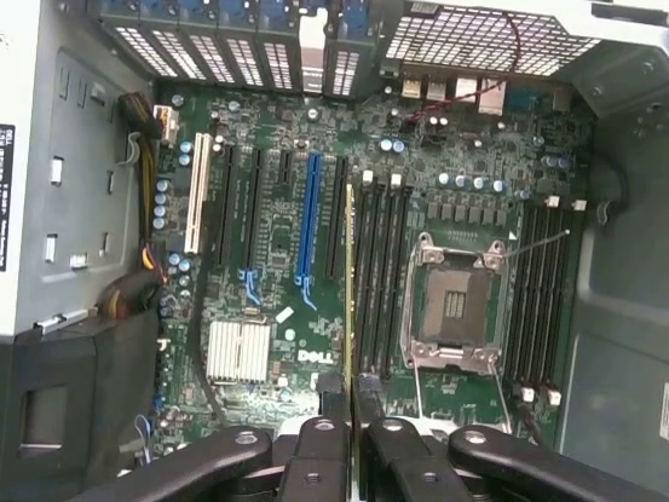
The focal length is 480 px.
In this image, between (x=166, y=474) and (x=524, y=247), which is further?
(x=524, y=247)

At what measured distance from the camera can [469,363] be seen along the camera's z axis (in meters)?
0.356

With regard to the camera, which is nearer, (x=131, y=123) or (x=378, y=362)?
(x=131, y=123)

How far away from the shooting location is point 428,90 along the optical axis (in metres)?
0.339

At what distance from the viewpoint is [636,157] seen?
1.025 feet

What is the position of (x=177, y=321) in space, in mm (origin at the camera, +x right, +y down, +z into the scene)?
(-118, 53, 356)

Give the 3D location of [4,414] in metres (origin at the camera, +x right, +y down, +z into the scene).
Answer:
(-0.147, 0.072, 0.207)

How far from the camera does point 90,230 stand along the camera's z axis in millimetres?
273

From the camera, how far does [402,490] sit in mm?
82

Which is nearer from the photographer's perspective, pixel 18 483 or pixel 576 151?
pixel 18 483

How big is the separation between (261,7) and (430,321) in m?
0.240

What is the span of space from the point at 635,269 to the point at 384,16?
0.224m

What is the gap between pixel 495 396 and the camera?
14.48 inches

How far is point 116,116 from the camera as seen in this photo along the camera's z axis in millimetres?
290

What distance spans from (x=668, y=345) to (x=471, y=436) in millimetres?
232

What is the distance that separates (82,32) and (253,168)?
138 mm

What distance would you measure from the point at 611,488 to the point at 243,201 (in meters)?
0.303

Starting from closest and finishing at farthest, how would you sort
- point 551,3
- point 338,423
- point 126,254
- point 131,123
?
point 338,423 → point 551,3 → point 131,123 → point 126,254

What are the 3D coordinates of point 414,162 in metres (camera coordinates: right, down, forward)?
(0.059, -0.066, 0.356)

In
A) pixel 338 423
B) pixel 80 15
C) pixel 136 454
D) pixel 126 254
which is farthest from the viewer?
pixel 126 254

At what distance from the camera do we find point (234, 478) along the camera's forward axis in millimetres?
93

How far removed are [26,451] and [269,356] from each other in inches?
6.66

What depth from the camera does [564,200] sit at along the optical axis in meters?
0.347
